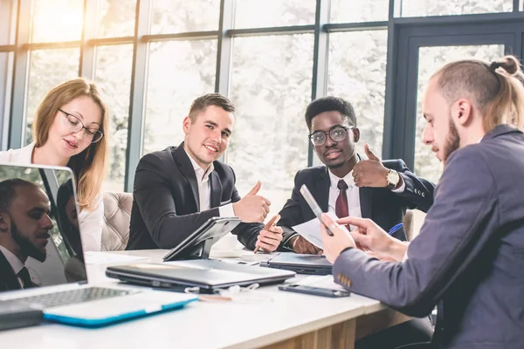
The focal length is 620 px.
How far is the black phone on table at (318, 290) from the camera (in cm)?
139.6
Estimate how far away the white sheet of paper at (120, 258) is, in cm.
192.2
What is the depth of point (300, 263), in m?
1.804
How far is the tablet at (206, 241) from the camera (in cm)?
181.7
